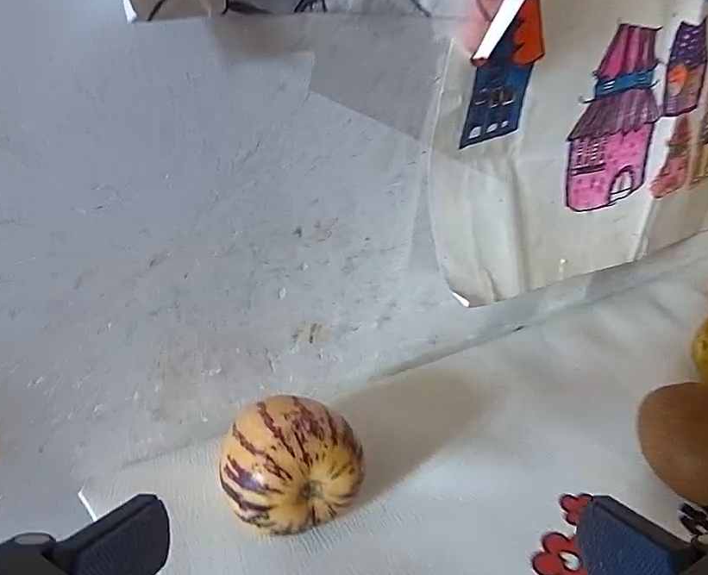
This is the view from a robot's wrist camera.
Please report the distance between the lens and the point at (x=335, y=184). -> Close to 25.6 cm.
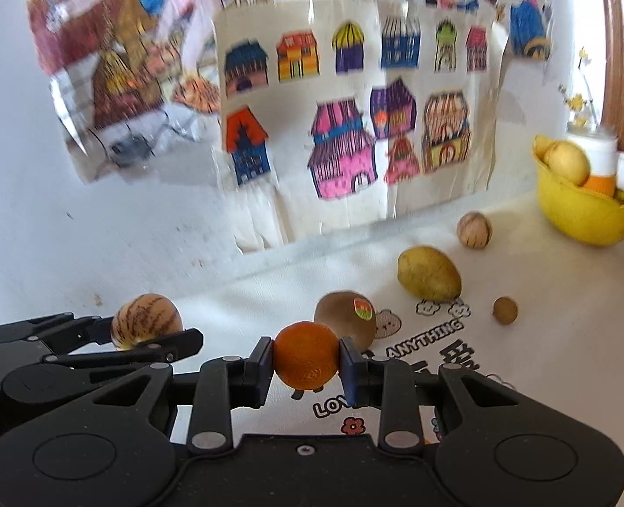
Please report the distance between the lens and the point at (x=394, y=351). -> Close to 29.2 cm.
